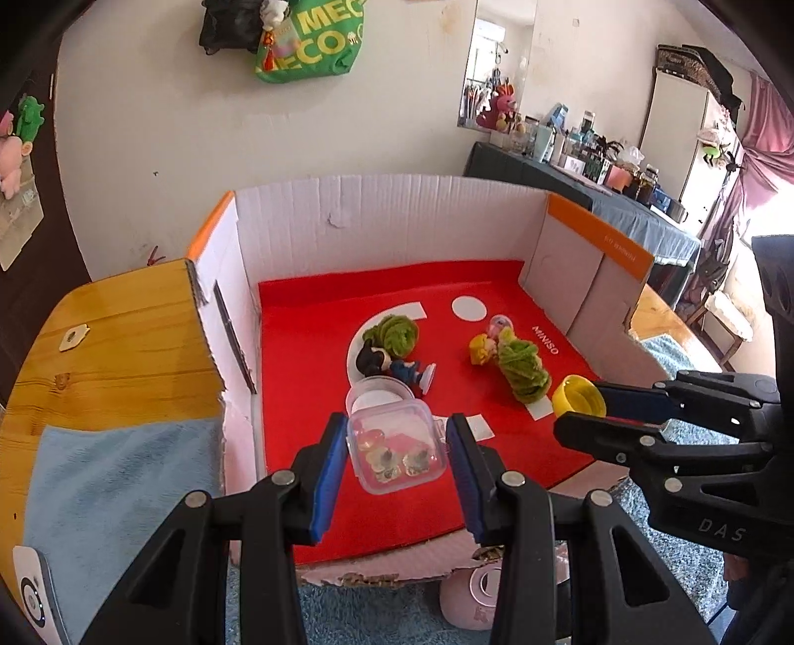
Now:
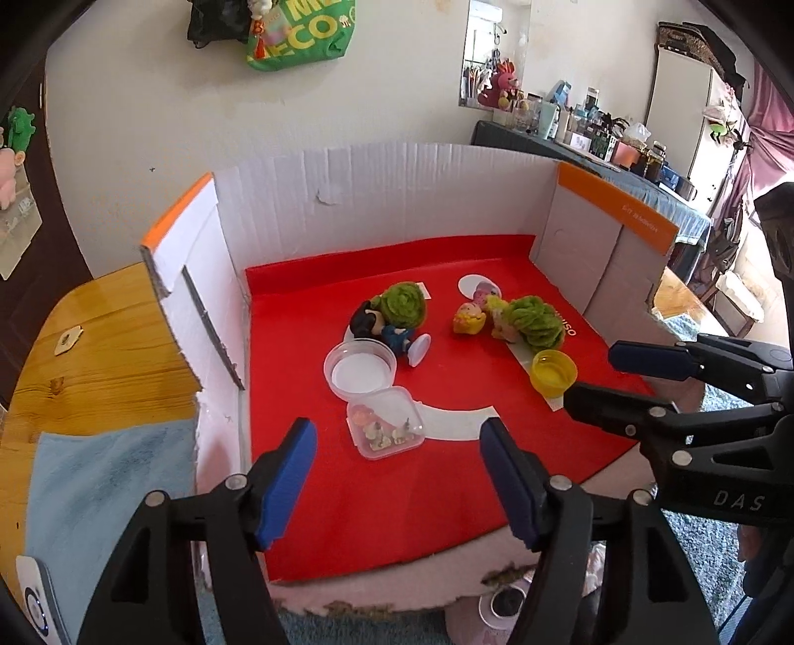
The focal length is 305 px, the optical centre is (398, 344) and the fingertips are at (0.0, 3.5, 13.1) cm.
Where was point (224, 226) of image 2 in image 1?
[241, 242]
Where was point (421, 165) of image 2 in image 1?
[423, 194]
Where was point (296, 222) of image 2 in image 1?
[307, 242]
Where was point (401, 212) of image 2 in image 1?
[403, 237]
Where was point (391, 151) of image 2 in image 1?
[398, 181]
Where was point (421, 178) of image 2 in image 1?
[423, 207]
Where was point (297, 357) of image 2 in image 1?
[306, 366]
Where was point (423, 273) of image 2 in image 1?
[420, 293]
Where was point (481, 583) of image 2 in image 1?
[472, 558]
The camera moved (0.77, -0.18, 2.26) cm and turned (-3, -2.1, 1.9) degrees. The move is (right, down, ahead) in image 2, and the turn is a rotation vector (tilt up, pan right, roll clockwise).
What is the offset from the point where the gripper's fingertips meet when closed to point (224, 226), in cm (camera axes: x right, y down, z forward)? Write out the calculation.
In image 1: (241, 242)
Lens distortion: too large to triangulate
Depth by eye ≈ 17.1 cm
Right of the camera ≈ -11.8 cm
Down from the camera ≈ -8.0 cm
From the fingertips = (right, down, depth) - fingertips = (-11.8, -8.0, 17.1) - (0.0, 3.5, 13.1) = (-11.8, -11.5, 4.0) cm
Is that point where the fingertips would close? no
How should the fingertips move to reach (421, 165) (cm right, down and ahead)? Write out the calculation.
In image 1: (423, 194)
Lens distortion: too large to triangulate
Depth by eye ≈ 19.1 cm
Right of the camera ≈ 1.6 cm
Down from the camera ≈ -12.9 cm
From the fingertips = (right, down, depth) - fingertips = (1.6, -12.9, 19.1) - (0.0, 3.5, 13.1) = (1.6, -16.4, 6.0) cm
Is that point where the fingertips would close? no
